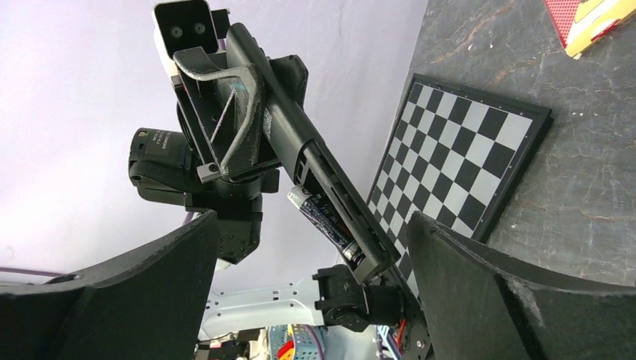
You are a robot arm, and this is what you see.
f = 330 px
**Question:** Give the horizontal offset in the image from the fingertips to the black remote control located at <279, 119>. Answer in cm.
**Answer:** Left by 1.6 centimeters.

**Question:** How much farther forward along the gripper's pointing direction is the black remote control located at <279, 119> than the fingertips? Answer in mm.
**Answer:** 39 millimeters.

